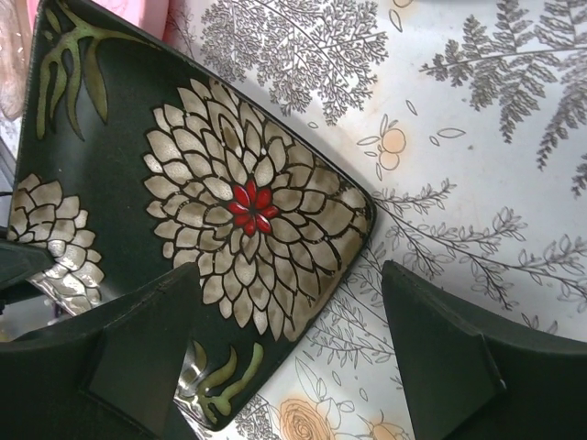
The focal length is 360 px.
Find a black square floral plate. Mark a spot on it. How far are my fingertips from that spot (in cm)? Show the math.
Where the fingertips would meet: pixel (290, 270), depth: about 14.9 cm
Black square floral plate: pixel (151, 170), depth: about 19.7 cm
Forward = object depth - fingertip depth = 19.7 - 14.9 = 4.8 cm
Right of the fingertips: about -7.6 cm
Down from the fingertips: about -4.9 cm
Straight-line distance = sqrt(forward^2 + right^2 + down^2) = sqrt(4.8^2 + (-7.6)^2 + (-4.9)^2) = 10.2 cm
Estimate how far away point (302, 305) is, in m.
0.18
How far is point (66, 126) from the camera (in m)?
0.20
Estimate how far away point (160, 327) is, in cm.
10.7
